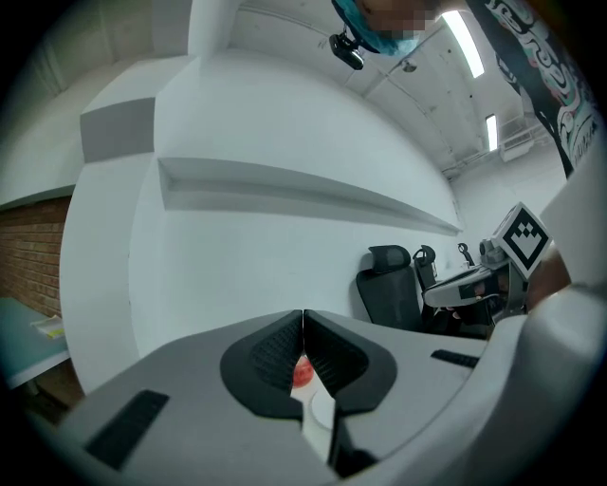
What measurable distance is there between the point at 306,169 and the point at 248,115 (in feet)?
1.349

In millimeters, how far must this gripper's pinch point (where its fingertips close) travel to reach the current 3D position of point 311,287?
641

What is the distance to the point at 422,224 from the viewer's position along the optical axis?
1.539 m

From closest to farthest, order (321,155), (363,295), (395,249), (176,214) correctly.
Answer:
(176,214), (321,155), (363,295), (395,249)

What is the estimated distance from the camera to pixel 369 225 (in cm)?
101.0

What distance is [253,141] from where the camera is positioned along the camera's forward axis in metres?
0.538

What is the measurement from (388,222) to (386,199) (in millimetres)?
249

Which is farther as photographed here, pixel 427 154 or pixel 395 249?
pixel 427 154

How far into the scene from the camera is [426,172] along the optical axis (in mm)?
1645

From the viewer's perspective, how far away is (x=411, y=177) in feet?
4.112

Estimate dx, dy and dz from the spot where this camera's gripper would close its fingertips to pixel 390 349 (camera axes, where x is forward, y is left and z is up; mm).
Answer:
(-62, -29, 7)

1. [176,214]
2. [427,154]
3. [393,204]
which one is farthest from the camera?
[427,154]

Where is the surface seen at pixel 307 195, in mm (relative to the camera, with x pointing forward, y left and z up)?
(809, -19, 275)

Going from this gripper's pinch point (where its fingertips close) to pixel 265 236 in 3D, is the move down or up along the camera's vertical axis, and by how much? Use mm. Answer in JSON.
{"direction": "up", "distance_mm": 79}

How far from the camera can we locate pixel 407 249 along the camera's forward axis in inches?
48.48

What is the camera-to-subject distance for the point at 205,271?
1.720 ft

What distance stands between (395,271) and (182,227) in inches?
49.87

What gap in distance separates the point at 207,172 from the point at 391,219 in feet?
4.501

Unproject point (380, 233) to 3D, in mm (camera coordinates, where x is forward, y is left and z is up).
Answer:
(1061, -606, 73)

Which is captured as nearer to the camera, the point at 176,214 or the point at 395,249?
the point at 176,214

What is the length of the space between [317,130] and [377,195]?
0.571 m

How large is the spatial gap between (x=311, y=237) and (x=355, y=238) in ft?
1.083

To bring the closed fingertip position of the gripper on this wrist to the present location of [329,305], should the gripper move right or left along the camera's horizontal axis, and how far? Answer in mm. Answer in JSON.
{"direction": "right", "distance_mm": 131}

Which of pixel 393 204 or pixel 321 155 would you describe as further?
pixel 393 204

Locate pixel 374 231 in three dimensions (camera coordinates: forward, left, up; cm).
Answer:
(102.6, -52.9, 8.5)

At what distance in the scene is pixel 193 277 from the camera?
497 millimetres

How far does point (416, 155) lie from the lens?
1.611m
